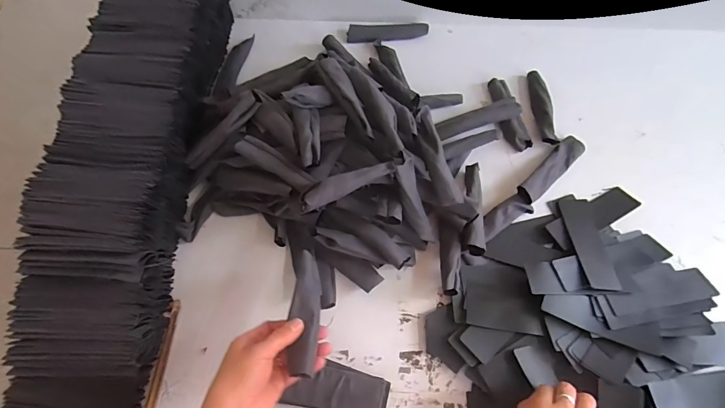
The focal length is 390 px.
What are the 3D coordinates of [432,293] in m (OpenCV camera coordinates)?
(0.102, 0.130, 0.565)

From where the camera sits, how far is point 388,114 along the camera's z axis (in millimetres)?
517

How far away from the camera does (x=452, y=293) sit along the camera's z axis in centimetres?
53.5

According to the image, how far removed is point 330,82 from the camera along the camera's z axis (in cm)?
54.9

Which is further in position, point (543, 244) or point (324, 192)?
point (543, 244)

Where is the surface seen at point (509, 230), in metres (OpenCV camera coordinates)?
(0.225, 0.040, 0.594)

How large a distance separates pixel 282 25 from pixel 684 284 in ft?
2.59

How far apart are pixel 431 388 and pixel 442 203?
24.8 cm

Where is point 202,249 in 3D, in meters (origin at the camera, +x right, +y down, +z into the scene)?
(-0.247, 0.070, 0.600)

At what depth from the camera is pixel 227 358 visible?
407mm

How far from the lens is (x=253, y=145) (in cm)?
52.3

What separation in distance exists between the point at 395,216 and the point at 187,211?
1.129 ft

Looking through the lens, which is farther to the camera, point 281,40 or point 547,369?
point 281,40

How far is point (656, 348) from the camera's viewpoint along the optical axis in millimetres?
493

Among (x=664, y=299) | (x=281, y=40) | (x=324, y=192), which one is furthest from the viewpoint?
(x=281, y=40)

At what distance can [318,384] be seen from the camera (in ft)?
1.63

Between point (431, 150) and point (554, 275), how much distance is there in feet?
0.78

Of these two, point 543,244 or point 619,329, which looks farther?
point 543,244

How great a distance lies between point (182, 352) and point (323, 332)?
228mm

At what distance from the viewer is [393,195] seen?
0.55 meters

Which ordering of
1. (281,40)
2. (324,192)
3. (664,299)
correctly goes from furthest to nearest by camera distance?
(281,40) > (664,299) > (324,192)

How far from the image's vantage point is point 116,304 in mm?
474

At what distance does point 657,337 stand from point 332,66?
56.7 centimetres
